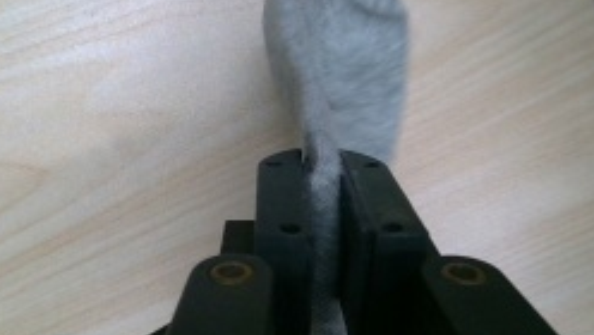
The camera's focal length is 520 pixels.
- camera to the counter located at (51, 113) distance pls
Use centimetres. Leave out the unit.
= 15.2
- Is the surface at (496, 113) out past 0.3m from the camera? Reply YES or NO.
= NO
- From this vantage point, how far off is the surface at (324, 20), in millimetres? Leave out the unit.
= 141
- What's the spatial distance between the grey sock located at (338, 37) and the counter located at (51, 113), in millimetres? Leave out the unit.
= 86
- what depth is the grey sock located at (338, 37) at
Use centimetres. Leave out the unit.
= 14.6
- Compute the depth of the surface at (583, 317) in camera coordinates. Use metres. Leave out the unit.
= 0.162
